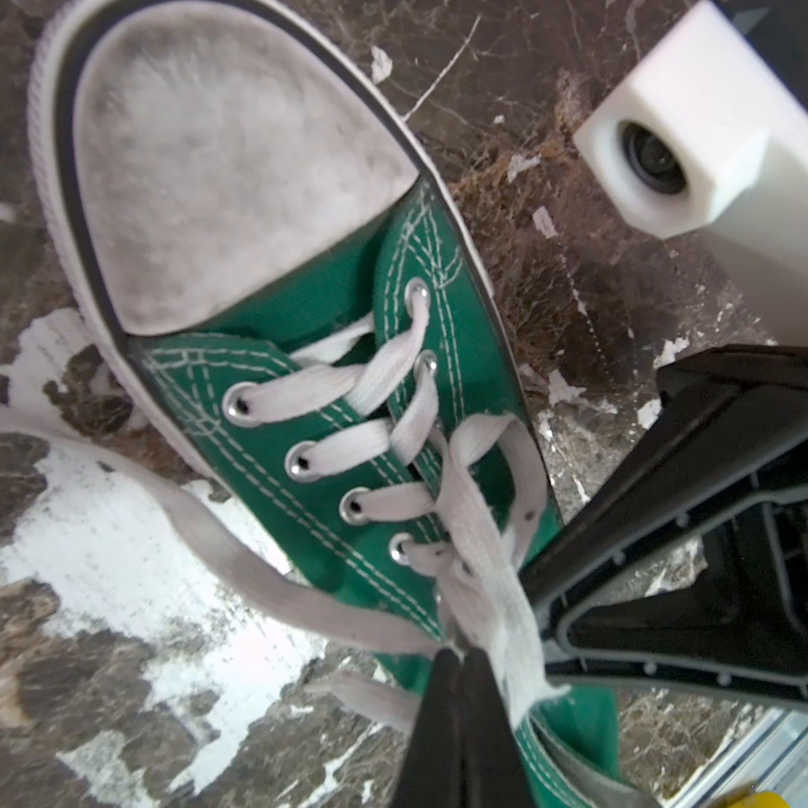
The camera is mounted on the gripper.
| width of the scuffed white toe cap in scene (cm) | 5.5 |
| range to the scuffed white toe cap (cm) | 9.5 |
